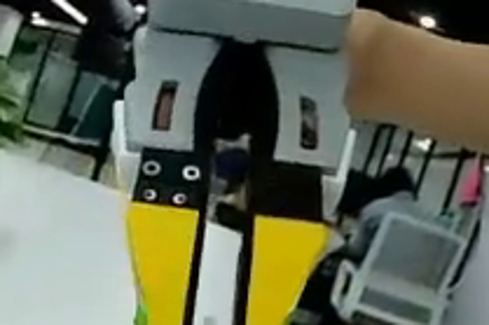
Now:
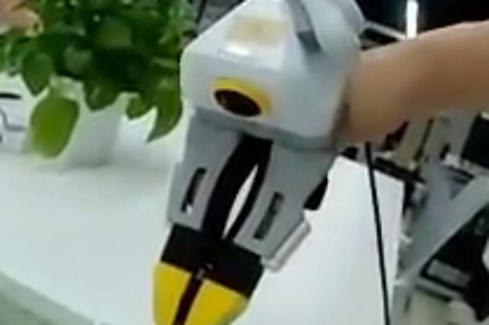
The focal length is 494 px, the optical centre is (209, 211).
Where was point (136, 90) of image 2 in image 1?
out of view
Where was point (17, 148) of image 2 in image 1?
out of view
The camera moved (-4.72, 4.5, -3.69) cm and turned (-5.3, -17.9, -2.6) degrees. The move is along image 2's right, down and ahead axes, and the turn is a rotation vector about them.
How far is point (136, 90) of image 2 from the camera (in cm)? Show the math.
Match in image 1: out of view, so can't triangulate
Depth by eye ≈ 69.6 cm
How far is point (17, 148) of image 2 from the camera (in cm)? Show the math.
Match in image 1: out of view, so can't triangulate
Depth by eye ≈ 71.8 cm
